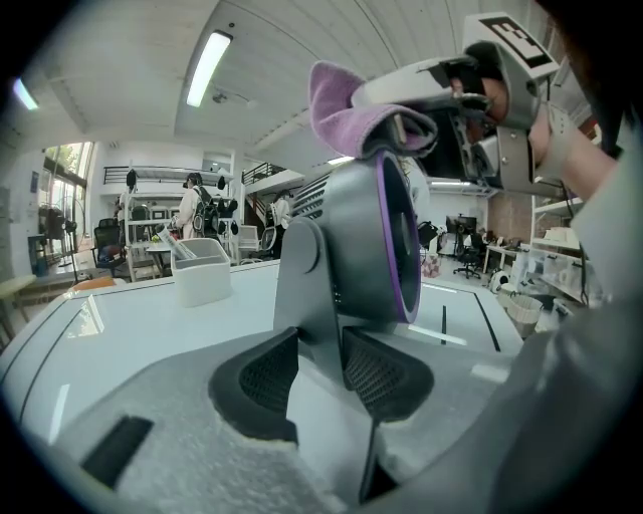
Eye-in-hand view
What's the camera's distance to point (212, 227)? Report lengths in cm. Just the number. 148
Out of point (323, 148) and the white bin located at (201, 269), which is closer in? white bin located at (201, 269)
How far does the camera sit from point (302, 160)? Report lengths in cm. Just the number. 399
How far away from the viewer does point (203, 229) sit? Report lengths in cm. Just the number. 134
what depth is point (191, 281) at
Report lengths in cm. Just the number. 18
what is distance of point (447, 206) to the camera
Report lengths in cm. Just the number. 460
